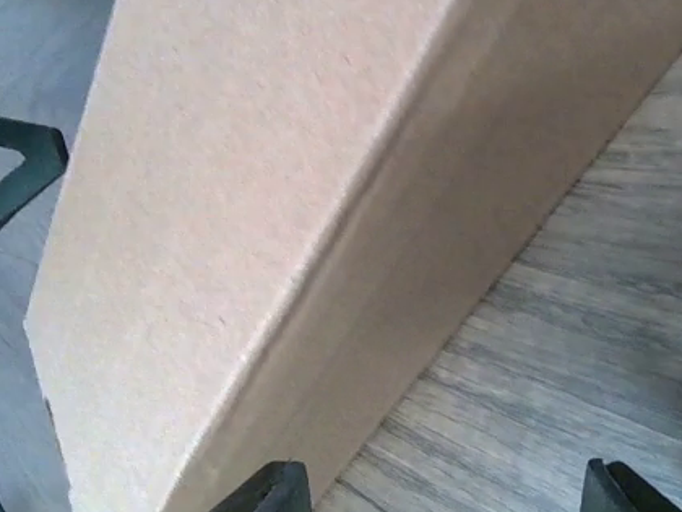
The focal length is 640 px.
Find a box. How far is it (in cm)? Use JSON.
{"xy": [361, 78], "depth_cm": 8.7}
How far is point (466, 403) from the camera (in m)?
0.138
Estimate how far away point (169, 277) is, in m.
0.126
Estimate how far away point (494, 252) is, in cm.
12.3
